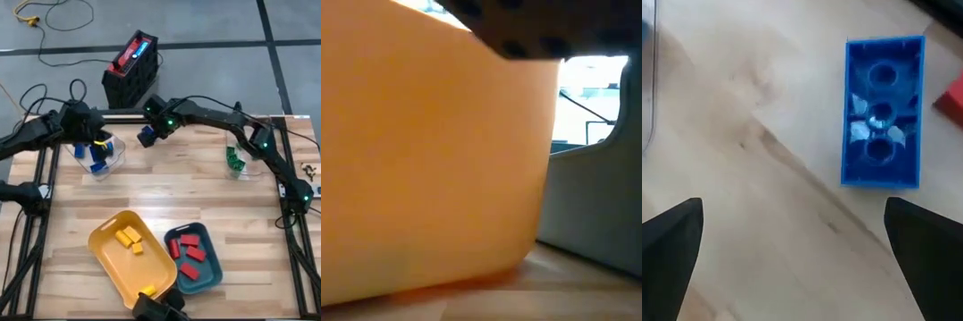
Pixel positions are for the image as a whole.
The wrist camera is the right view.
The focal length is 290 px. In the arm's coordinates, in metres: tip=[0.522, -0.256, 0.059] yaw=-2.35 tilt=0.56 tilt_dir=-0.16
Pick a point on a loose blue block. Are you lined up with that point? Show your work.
Loose blue block: at (884, 112)
Where the gripper would land: (816, 203)
Gap right in the image: about 0.033 m
Gap up in the image: about 0.040 m
Image right, in the arm's axes = (cos(yaw), sin(yaw)) = (cos(-2.35), sin(-2.35)) = (-0.703, -0.711)
Image up, in the arm's axes = (-sin(yaw), cos(yaw)) = (0.711, -0.703)
Move = gap right * image right + gap up * image up = 0.033 * (-0.703, -0.711) + 0.040 * (0.711, -0.703) = (0.005, -0.052) m
New position = tip + move = (0.522, -0.256) + (0.005, -0.052) = (0.527, -0.308) m
Distance to move = sqrt(0.005^2 + (-0.052)^2) = 0.052 m
Lined up (within 0.02 m)? 0.052 >= 0.02, so no
